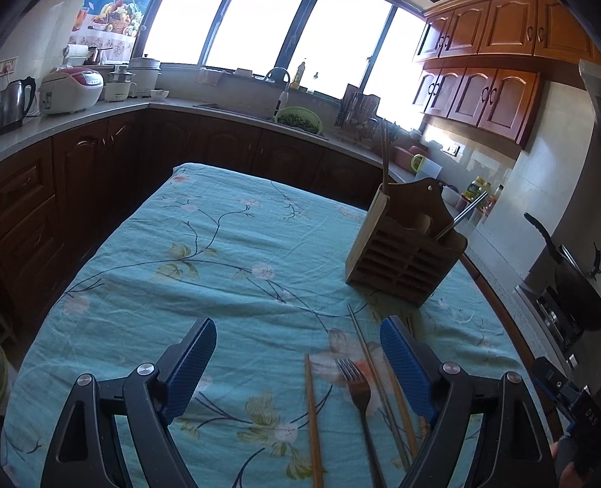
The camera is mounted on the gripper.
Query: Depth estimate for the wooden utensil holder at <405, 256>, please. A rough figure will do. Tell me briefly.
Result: Around 35 cm.
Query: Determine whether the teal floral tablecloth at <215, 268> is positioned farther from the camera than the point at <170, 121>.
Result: No
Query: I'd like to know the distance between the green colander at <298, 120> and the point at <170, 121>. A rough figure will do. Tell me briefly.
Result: Roughly 78 cm.
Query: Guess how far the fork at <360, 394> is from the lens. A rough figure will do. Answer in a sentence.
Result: Its depth is about 23 cm.
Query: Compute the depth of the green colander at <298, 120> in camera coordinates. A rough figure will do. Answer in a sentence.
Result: The camera is 144 cm from the green colander at <298, 120>.
